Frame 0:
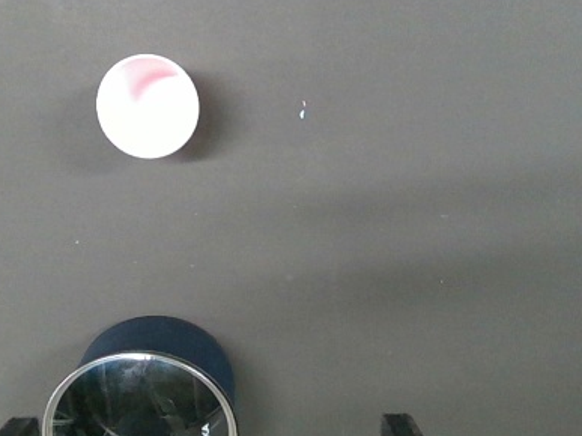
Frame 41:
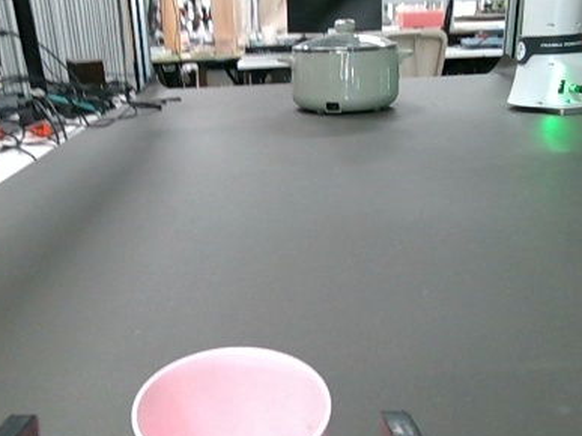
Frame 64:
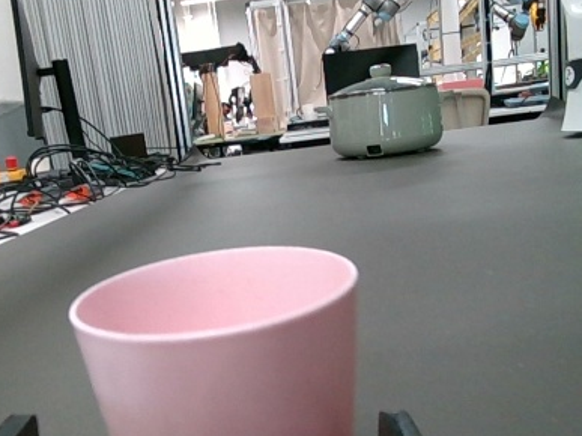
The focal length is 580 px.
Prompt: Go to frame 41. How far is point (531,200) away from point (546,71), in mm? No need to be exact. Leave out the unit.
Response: 623

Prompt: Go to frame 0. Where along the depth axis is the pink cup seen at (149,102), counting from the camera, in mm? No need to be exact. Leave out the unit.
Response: 452

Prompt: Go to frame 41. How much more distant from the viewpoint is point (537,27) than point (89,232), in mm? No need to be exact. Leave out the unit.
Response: 558

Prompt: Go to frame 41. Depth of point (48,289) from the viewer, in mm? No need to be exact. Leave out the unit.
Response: 505

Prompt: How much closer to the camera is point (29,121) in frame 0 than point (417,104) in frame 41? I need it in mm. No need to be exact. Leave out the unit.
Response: 888

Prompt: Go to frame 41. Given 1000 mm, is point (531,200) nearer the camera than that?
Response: yes

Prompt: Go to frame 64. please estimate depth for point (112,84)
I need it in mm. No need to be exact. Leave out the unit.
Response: 3021

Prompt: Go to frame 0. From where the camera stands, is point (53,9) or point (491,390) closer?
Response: point (53,9)

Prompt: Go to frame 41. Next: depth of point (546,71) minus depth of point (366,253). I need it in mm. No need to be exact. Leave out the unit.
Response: 642

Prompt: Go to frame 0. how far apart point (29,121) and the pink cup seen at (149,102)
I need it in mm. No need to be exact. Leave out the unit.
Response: 131

